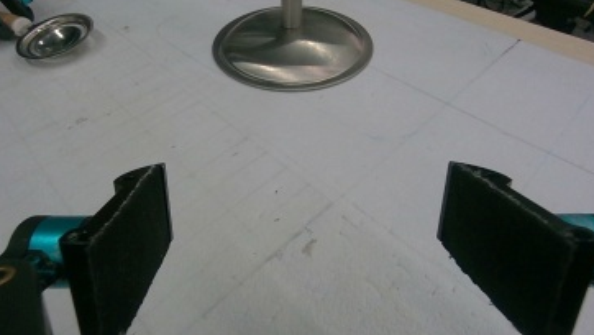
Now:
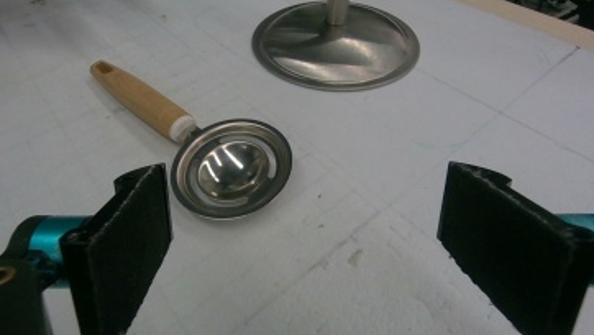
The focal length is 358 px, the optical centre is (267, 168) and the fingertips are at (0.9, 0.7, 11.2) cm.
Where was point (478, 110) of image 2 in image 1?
[427, 103]
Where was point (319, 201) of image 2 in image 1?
[275, 196]
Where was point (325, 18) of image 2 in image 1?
[281, 22]
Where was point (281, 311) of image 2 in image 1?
[238, 302]
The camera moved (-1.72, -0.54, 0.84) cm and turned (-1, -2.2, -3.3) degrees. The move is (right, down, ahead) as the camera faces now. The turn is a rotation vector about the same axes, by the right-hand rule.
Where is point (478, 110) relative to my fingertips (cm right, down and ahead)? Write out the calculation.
Same point in image 1: (427, 103)
Lens distortion: small
With the camera's turn undone = (427, 103) rotated by (1, 2.2, 3.3) degrees = (448, 105)
Shift in x = 448 − 478 = -30 px
Pixels from centre = 448 − 267 = 181 px
Depth = (focal length × move right − pixels from centre × move ahead) / shift = (358 × (-1.72) − 181 × 0.84) / (-30) = (-615.76 − 152.04) / (-30) = -767.8 / (-30) = 25.6 cm
Right of the camera ≈ 15.3 cm
Down from the camera ≈ -4.2 cm
Offset = (right, down, depth) − fingertips = (15.3, -4.2, 25.6) − (0.9, 0.7, 11.2) = (14.4, -4.9, 14.4) cm
Between the fingers? no
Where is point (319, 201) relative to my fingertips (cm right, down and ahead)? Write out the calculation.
Same point in image 1: (275, 196)
Lens distortion: small
With the camera's turn undone = (275, 196) rotated by (1, 2.2, 3.3) degrees = (287, 191)
Shift in x = 287 − 319 = -32 px
Pixels from centre = 287 − 267 = 20 px
Depth = (focal length × move right − pixels from centre × move ahead) / shift = (358 × (-1.72) − 20 × 0.84) / (-32) = (-615.76 − 16.8) / (-32) = -632.56 / (-32) = 19.8 cm
Right of the camera = (x − centre x) × depth / focal length = (319 − 267) × 19.8 / 358 = 2.9 cm
Down from the camera = (y − centre y) × depth / focal length = (201 − 168) × 19.8 / 358 = 1.8 cm
Offset = (right, down, depth) − fingertips = (2.9, 1.8, 19.8) − (0.9, 0.7, 11.2) = (2.0, 1.1, 8.6) cm
Between the fingers? no
